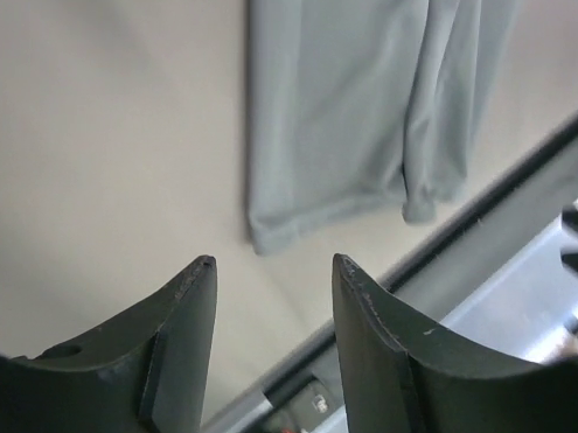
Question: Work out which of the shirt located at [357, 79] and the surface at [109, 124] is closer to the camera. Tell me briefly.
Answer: The surface at [109, 124] sits closer.

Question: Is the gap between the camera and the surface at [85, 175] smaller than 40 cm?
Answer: Yes

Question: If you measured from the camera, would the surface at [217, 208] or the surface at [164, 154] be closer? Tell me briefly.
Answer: The surface at [164, 154] is the nearer one.

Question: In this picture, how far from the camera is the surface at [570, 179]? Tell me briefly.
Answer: Estimated at 54.0 cm.

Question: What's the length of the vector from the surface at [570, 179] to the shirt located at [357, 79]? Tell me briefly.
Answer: Estimated: 38.7 cm.

